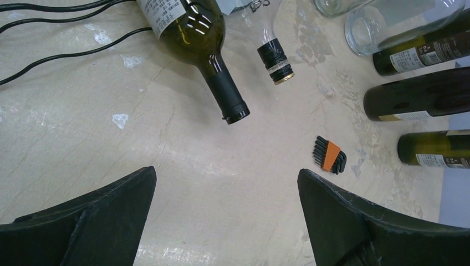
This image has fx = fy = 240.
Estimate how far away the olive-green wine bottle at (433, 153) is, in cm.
49.4
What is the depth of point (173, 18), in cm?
22.6
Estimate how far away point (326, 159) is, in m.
0.41
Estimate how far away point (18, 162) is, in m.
0.23
